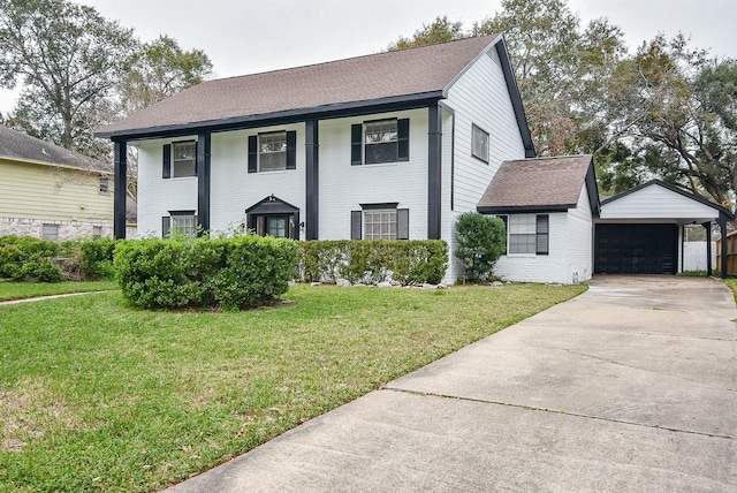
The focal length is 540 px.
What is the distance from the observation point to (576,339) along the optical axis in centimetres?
643

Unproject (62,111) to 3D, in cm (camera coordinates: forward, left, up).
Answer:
(3453, 1950, 863)

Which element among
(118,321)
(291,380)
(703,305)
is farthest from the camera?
(703,305)

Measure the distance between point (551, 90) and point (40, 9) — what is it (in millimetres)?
30128

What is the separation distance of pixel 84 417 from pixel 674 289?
1393 centimetres

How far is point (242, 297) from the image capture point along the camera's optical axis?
8.24 metres

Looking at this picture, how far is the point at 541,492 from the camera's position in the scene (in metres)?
2.58

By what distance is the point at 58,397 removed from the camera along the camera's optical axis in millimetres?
3885

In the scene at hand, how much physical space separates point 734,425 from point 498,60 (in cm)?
1611

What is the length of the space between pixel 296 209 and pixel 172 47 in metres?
20.7

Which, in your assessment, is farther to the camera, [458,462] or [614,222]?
[614,222]

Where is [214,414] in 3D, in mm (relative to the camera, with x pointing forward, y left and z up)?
(3559, 1010, -1101)

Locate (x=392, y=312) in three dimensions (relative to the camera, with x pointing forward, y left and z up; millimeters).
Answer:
(8156, -356, -997)

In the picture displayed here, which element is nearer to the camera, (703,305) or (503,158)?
(703,305)

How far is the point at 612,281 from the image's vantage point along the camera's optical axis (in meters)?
16.9

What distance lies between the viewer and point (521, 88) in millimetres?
26828

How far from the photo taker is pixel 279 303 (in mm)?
9125

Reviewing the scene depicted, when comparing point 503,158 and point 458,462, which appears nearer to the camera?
point 458,462

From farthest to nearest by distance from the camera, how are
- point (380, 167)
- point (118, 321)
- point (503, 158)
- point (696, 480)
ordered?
point (503, 158) > point (380, 167) > point (118, 321) > point (696, 480)

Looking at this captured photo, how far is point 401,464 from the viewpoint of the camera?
9.47ft

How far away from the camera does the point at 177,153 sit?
60.4 feet

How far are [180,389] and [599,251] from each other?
70.8 ft

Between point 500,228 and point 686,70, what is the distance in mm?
19287
